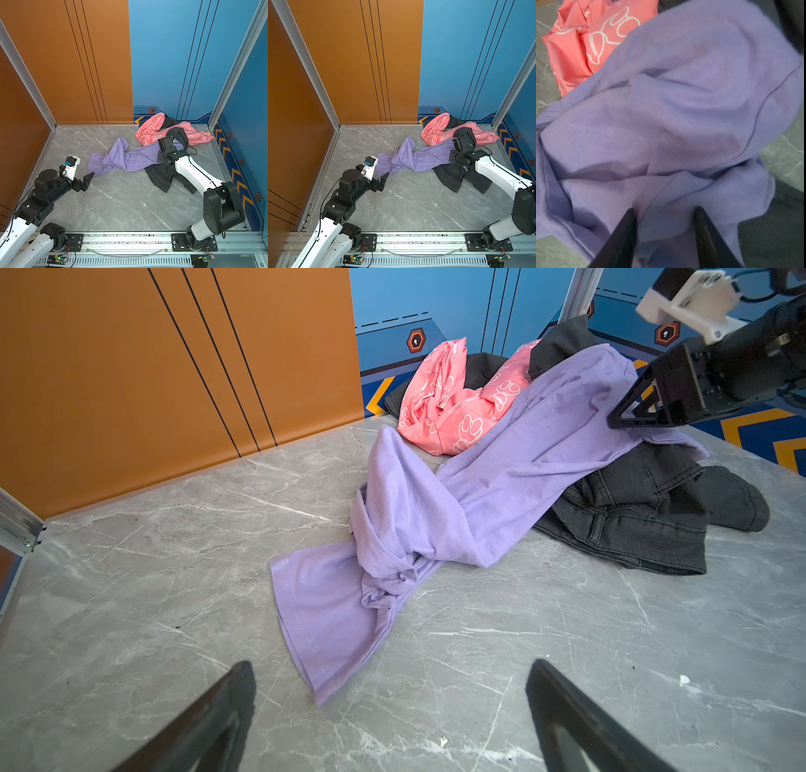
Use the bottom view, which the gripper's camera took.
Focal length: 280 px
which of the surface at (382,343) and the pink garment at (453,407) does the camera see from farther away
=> surface at (382,343)
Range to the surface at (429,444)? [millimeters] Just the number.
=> 509
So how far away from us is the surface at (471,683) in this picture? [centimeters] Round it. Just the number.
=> 28
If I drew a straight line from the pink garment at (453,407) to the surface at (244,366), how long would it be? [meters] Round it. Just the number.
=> 0.36
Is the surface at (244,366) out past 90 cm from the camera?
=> no
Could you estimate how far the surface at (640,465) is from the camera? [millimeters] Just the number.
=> 348
